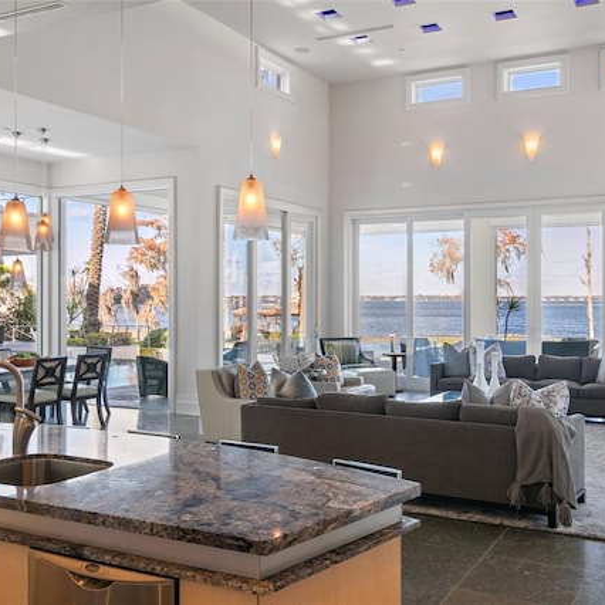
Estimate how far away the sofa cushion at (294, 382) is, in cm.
634.4
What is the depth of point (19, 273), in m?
9.266
